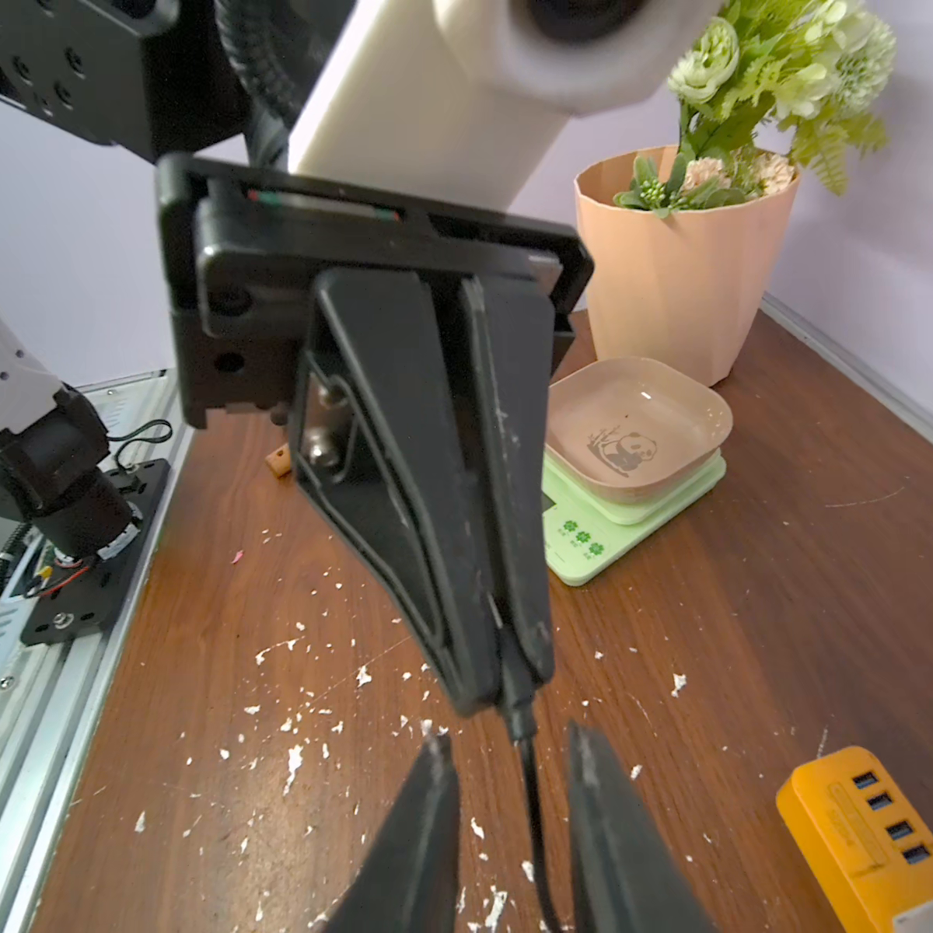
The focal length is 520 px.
Straight-line range from the fingertips to the orange power strip at pixel column 875, row 857: 26 cm.
From the end effector fingertips to the flower pot at pixel column 683, row 270 it is 44 cm.
